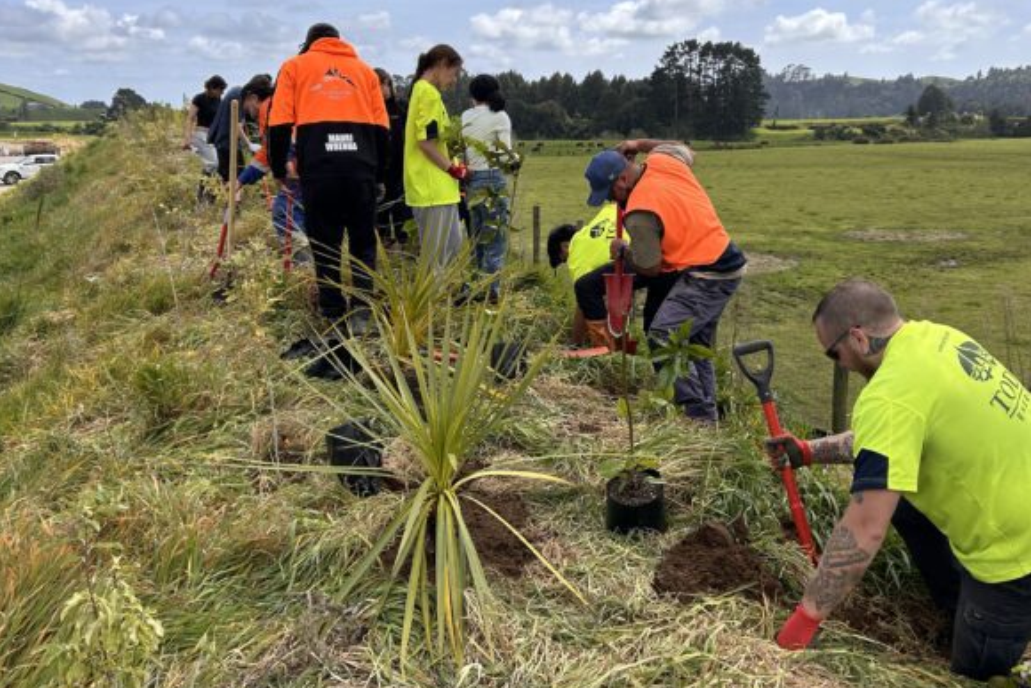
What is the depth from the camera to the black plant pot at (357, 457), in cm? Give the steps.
Edges: (357, 421), (357, 496)
Actual size across the line of sight: about 29.9 cm
Size in pixels = 496 - 421 = 75 px
Focal length: about 820 px
Depth = focal length * actual size / size in pixels = 820 * 29.9 / 75 = 326.9 cm
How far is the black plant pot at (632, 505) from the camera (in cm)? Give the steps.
Edges: (636, 467), (636, 532)
Actual size across the line of sight: about 24.4 cm
Size in pixels = 532 - 467 = 65 px
Depth = focal length * actual size / size in pixels = 820 * 24.4 / 65 = 307.8 cm
